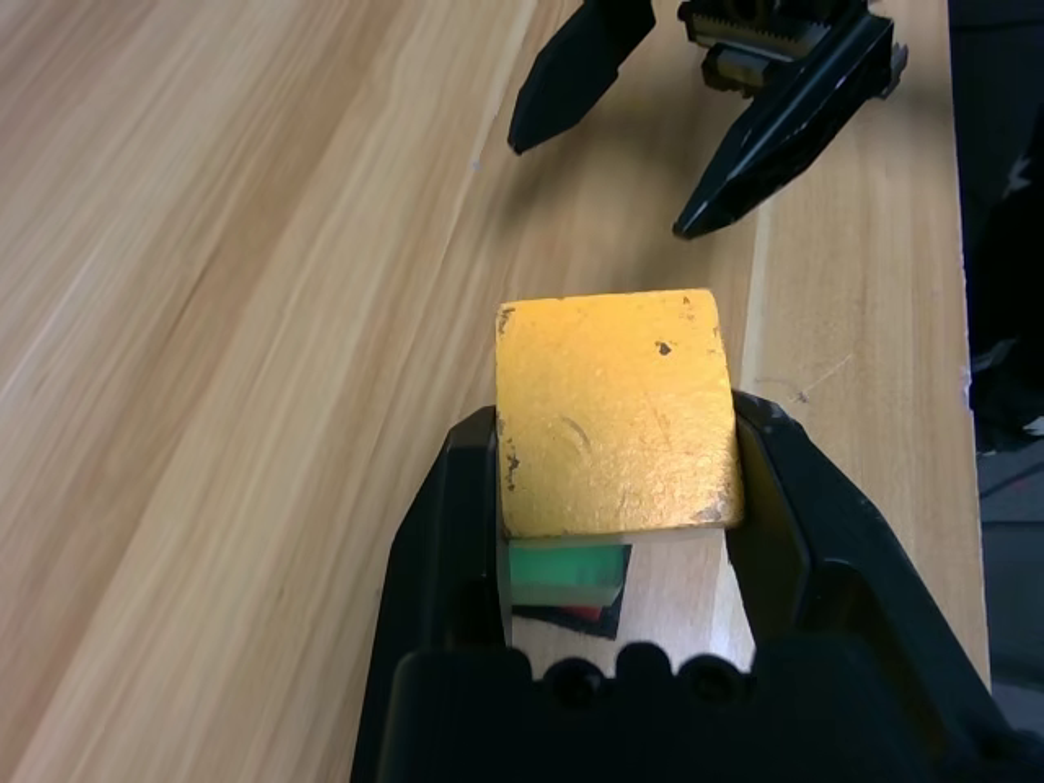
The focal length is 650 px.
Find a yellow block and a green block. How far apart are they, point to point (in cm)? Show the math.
Yellow block: pixel (615, 408), depth ≈ 11.1 cm
Green block: pixel (565, 568), depth ≈ 15.5 cm
Difference across the image ≈ 4.0 cm
Depth difference = 15.5 − 11.1 = 4.4 cm
Total distance = √(difference across the image² + depth difference²) = √(4.0² + 4.4²) = 5.9 cm
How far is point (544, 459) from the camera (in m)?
0.112
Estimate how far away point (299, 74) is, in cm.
34.8
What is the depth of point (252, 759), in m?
0.212
